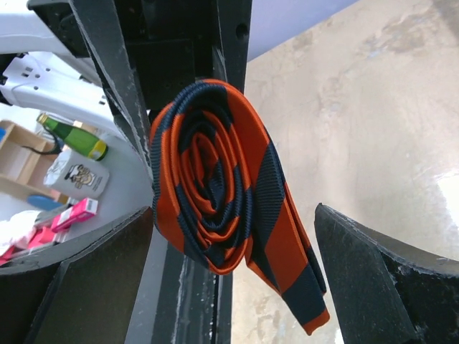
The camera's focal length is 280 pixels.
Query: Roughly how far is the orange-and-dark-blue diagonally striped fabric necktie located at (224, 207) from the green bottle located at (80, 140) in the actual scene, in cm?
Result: 75.7
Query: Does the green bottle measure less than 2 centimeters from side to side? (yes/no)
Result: No.
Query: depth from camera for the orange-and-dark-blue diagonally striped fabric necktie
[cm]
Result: 13.8
